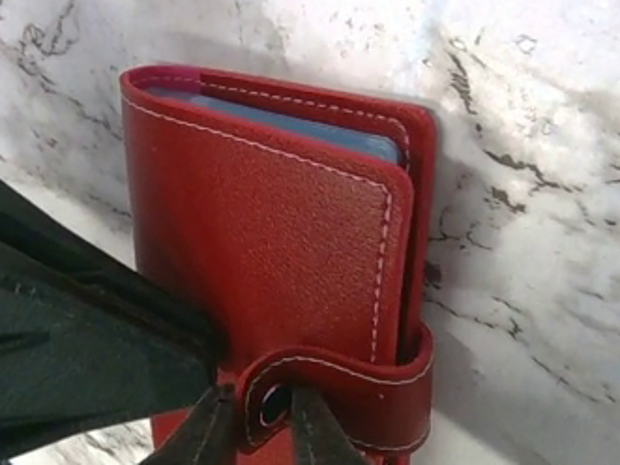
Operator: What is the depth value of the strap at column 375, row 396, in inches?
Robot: about 5.3 in
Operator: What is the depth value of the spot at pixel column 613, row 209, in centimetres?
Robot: about 11.7 cm
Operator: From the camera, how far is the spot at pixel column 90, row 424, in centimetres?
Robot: about 14.4 cm
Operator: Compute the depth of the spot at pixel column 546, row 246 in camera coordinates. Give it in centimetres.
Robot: about 12.6 cm
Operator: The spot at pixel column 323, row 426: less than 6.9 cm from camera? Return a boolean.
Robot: false
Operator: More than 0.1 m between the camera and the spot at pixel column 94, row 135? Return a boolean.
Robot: true
